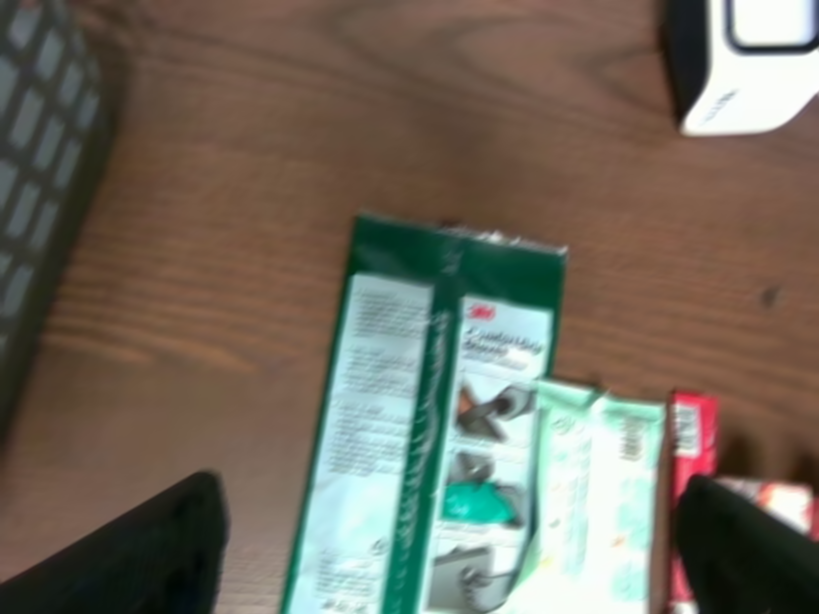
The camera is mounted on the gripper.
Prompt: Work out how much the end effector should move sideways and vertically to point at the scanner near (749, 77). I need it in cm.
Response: right: 19.9 / up: 4.9

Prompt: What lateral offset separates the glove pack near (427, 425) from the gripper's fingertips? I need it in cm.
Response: left: 1.1

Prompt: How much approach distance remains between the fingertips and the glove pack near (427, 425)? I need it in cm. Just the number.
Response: 18.8

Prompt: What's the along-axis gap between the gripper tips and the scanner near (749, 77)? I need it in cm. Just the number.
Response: 32.0

